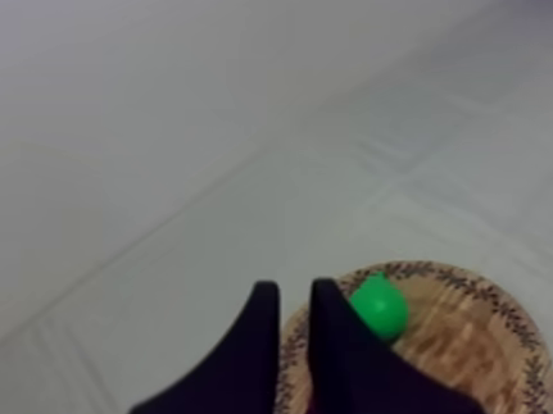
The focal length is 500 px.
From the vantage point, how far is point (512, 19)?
3.381 ft

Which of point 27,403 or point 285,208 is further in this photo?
point 285,208

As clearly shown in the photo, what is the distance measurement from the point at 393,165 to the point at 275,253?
23.8cm

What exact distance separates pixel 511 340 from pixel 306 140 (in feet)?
1.61

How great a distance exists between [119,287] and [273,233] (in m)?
0.25

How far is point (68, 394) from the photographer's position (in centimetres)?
60.4

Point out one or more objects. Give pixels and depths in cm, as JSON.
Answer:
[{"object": "pear", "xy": [381, 306], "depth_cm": 54.1}, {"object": "cloth", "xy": [178, 258], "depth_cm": 73.5}, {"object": "wooden board", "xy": [465, 347], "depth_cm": 54.0}]

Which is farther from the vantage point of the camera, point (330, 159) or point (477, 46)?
point (477, 46)

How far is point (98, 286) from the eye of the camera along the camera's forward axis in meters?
0.73

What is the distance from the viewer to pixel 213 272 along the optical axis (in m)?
0.70

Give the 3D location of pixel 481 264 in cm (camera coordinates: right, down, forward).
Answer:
(26.9, 7.6, 60.9)

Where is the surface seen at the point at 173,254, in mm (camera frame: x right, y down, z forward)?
(-156, 72, 743)

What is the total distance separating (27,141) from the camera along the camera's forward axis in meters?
0.60

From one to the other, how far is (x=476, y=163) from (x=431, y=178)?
0.08 meters

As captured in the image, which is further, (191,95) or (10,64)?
(191,95)

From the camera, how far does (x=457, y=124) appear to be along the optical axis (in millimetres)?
808

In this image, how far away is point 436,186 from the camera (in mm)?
721

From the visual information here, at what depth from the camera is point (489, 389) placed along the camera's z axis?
0.49m
